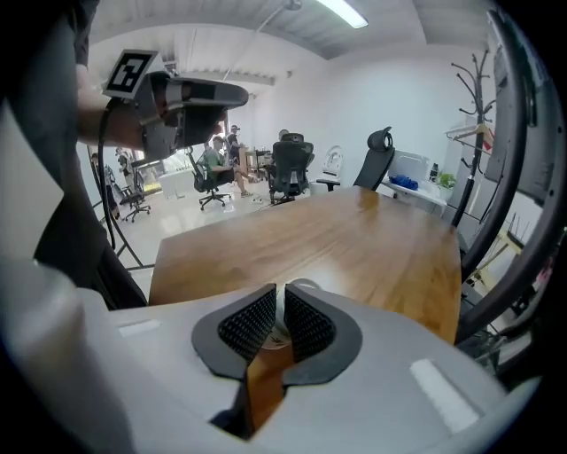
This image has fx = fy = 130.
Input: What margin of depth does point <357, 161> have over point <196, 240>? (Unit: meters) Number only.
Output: 1.52
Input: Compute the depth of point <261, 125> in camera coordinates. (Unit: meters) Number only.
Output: 3.48
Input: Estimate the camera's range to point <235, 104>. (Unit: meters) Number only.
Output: 0.13
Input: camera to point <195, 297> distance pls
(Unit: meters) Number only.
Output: 0.19
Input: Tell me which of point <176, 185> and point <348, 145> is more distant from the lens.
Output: point <176, 185>
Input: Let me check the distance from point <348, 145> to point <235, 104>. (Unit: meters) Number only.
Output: 2.33
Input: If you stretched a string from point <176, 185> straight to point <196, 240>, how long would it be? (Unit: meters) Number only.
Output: 3.89
